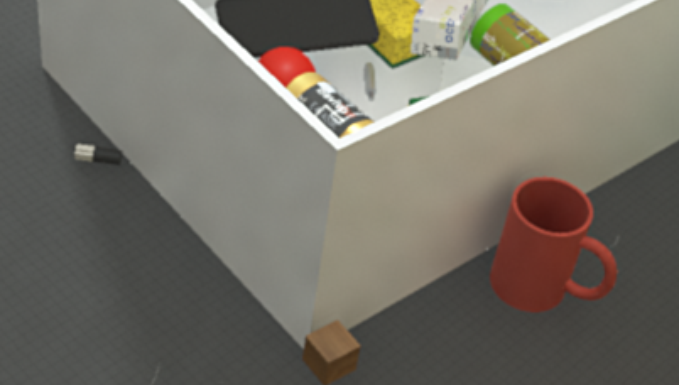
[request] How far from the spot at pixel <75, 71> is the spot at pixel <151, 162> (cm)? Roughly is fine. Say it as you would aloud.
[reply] twelve centimetres
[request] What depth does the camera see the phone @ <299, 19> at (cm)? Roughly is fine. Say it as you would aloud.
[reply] one hundred twenty centimetres
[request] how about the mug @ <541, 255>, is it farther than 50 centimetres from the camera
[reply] yes
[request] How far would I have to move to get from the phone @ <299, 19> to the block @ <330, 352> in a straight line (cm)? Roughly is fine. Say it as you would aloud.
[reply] thirty-seven centimetres
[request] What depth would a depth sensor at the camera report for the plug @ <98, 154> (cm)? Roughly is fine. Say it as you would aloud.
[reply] one hundred eleven centimetres
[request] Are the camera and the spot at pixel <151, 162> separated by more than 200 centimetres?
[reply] no
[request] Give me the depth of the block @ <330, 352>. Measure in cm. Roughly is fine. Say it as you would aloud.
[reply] ninety-seven centimetres
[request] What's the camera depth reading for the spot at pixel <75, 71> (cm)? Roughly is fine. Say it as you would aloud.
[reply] one hundred fourteen centimetres
